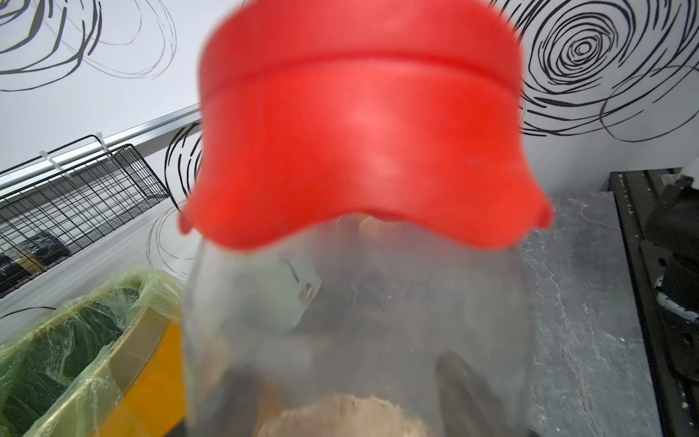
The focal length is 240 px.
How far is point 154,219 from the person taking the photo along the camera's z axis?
1.770 feet

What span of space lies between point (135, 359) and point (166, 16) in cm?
66.7

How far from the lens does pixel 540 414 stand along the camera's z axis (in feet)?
0.865

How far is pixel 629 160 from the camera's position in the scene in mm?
478

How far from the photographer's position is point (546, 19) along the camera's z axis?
1.431 ft

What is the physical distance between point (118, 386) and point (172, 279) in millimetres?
110

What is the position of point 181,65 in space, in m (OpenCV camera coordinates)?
(-0.381, -0.334, 0.559)

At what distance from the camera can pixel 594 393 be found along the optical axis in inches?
10.28

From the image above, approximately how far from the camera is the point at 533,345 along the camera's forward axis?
0.317m

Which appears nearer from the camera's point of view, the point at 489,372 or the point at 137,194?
the point at 489,372

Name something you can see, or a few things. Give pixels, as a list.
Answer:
- jar (355, 322)
- lid (359, 132)

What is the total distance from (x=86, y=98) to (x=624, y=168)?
103.8 cm

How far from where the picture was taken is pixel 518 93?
50.6 cm

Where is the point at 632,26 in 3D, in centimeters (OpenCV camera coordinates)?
(46.0, -29.4, 39.3)

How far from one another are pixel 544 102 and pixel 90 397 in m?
0.743

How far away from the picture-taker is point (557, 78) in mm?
470

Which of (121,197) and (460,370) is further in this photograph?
(121,197)

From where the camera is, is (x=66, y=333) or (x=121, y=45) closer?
(x=66, y=333)
